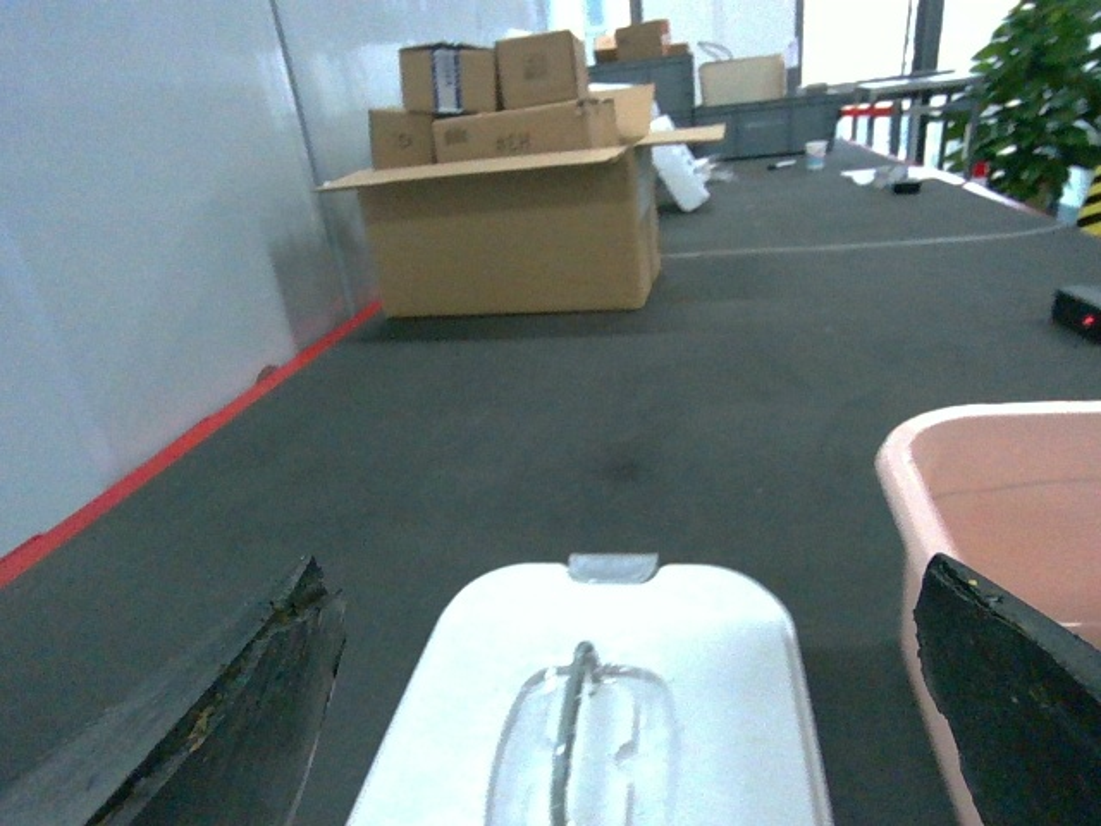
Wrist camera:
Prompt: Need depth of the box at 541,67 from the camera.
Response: About 41.4 in

